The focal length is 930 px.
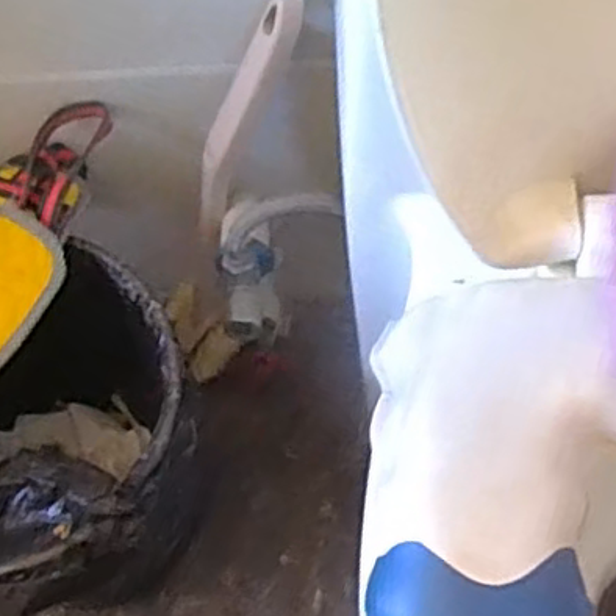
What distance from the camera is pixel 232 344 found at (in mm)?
826

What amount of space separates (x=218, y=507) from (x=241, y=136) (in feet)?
1.138

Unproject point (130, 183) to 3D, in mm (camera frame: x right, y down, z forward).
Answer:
(-142, -99, 752)

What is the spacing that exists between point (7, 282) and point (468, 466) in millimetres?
368

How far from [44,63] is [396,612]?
47.9cm

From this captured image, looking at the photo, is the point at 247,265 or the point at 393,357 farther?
the point at 247,265

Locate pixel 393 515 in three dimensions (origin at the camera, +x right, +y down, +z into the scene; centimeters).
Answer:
(3.6, 8.8, 39.0)

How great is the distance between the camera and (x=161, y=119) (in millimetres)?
722

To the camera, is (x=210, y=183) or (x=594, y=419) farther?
(x=210, y=183)

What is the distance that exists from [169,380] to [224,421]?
9.88 inches

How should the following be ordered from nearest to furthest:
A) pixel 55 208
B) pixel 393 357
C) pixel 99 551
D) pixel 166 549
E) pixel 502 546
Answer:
pixel 502 546, pixel 393 357, pixel 99 551, pixel 55 208, pixel 166 549

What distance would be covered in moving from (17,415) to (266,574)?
0.253 m

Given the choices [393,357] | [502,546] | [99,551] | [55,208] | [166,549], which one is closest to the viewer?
[502,546]

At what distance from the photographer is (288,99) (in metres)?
0.654

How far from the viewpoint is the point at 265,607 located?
775mm

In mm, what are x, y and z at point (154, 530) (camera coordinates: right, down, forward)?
(-136, 196, 803)

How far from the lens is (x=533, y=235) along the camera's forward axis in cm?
42.3

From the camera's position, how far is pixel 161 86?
700 millimetres

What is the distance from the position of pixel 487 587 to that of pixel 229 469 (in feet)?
1.594

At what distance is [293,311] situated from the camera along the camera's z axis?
847 mm

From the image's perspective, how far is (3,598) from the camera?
0.540 metres

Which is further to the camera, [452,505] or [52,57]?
[52,57]

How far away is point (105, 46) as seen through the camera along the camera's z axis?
65.8 centimetres
